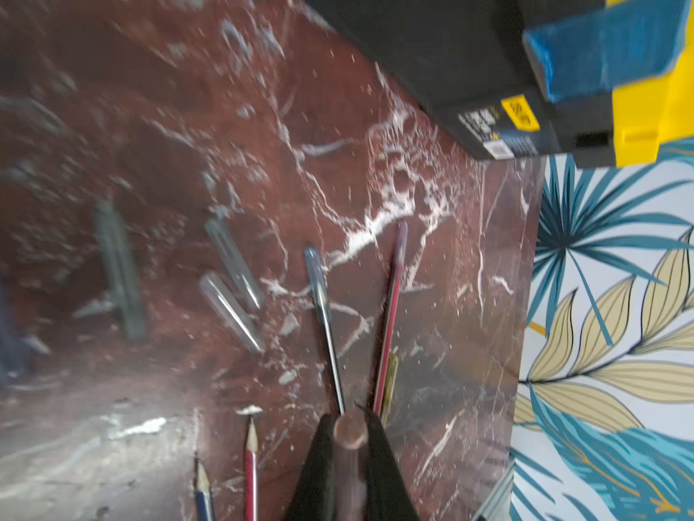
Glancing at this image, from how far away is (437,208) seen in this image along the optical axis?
11.95 inches

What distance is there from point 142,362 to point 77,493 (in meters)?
0.050

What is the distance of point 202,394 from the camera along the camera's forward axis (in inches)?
5.86

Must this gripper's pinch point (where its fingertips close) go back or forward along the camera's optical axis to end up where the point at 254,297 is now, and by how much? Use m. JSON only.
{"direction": "forward", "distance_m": 0.067}

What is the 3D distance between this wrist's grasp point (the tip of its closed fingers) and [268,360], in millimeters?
93

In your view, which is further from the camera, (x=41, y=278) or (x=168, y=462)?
(x=168, y=462)

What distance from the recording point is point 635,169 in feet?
1.869

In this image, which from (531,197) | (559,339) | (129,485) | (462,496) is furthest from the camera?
(559,339)

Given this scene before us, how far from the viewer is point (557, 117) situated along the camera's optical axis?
22.4 centimetres

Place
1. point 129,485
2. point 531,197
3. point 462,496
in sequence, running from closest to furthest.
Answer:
point 129,485 → point 462,496 → point 531,197

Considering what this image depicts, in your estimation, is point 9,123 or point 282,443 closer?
point 9,123

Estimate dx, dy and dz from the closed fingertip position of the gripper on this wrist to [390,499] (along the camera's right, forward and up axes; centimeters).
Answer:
(0.9, -3.3, 0.2)

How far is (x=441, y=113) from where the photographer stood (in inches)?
9.86

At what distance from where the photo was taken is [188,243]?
13.7 centimetres

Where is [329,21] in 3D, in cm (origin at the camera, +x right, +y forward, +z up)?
(-1.0, 17.3, 13.3)

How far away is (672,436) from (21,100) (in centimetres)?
86.6

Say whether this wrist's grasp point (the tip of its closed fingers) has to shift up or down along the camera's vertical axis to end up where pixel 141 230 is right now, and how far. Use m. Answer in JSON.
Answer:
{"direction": "up", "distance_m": 0.062}

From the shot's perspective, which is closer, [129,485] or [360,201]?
[129,485]

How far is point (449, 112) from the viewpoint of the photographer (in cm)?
24.6

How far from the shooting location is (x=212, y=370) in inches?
5.96

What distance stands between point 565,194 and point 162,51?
0.769 m

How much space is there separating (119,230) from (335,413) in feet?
0.588

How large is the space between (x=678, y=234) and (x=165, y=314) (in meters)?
0.788

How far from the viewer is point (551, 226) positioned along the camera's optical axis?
2.153 ft

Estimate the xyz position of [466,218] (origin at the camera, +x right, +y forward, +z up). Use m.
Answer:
(0.147, 0.357, 0.048)

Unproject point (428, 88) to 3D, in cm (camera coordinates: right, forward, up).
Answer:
(6.3, 22.5, 12.5)

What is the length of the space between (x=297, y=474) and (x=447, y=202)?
0.887 ft
